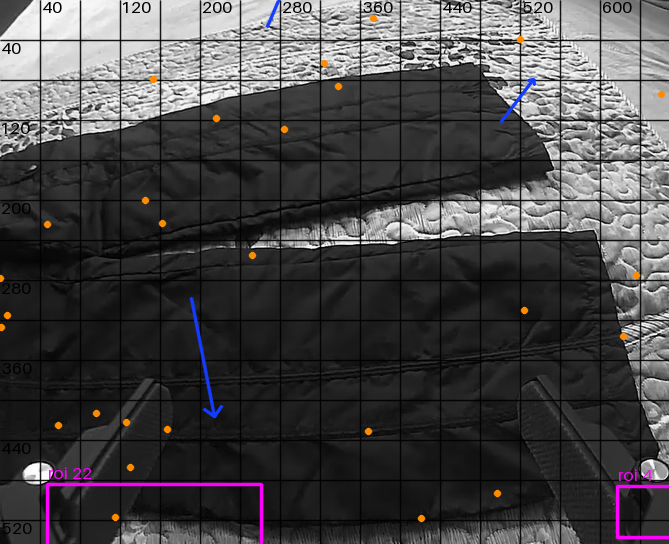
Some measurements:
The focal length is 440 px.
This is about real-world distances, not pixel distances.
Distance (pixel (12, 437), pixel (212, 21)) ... 719 mm
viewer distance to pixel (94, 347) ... 302 mm
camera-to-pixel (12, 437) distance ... 259 mm
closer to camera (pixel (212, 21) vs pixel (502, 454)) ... Pixel (502, 454)
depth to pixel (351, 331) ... 301 mm
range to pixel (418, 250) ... 331 mm
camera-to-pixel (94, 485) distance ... 73 mm
